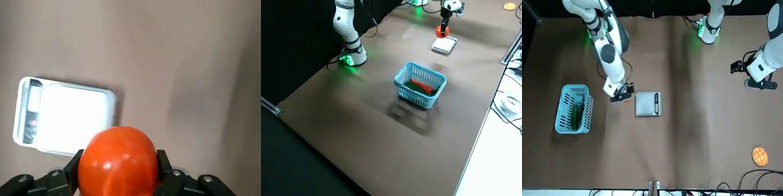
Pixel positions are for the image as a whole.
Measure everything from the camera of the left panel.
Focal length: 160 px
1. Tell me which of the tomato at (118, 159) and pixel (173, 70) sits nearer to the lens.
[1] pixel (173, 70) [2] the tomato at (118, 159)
2
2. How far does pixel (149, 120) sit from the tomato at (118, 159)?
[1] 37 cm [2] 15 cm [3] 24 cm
3
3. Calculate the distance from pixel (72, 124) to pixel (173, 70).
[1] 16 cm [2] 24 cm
2
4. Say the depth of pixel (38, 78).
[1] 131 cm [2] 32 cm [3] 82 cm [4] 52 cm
2
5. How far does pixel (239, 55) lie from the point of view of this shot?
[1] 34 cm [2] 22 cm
1
